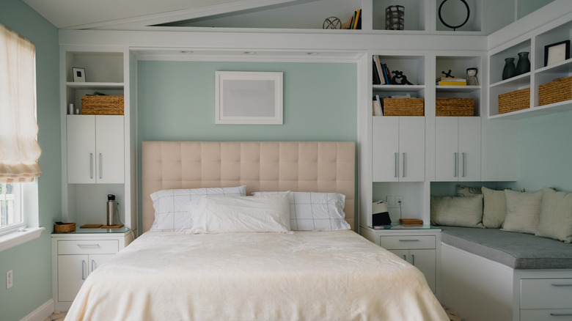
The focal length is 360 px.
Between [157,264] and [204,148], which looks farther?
[204,148]

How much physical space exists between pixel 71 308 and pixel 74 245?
1.37m

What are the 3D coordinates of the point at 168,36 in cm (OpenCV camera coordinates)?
(-111, -117, 343)

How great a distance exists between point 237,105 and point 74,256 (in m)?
2.04

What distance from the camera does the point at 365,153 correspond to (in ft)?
11.9

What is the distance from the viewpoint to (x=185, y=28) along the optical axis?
3.45 metres

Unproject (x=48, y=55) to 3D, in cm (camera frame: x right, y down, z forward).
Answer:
(-207, -92, 318)

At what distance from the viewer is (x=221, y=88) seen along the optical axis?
146 inches

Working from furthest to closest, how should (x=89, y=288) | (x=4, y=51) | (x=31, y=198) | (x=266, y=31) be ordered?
1. (x=266, y=31)
2. (x=31, y=198)
3. (x=4, y=51)
4. (x=89, y=288)

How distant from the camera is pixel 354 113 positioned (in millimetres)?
3857

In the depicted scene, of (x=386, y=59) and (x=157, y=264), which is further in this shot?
(x=386, y=59)

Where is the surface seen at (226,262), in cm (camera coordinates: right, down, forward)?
(-37, 63, 225)

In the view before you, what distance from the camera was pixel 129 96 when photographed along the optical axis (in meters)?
3.42

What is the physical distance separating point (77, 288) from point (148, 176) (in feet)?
3.75

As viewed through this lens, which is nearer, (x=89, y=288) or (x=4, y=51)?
(x=89, y=288)

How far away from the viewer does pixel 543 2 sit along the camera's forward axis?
3467mm

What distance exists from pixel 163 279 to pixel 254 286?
0.52m

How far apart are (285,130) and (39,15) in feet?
7.75

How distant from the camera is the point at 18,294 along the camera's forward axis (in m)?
2.70

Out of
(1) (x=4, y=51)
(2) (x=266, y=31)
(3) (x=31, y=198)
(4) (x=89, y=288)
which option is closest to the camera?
(4) (x=89, y=288)

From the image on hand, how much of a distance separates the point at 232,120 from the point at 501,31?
2728 millimetres

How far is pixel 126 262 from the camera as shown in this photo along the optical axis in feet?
7.45

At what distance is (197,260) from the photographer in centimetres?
229
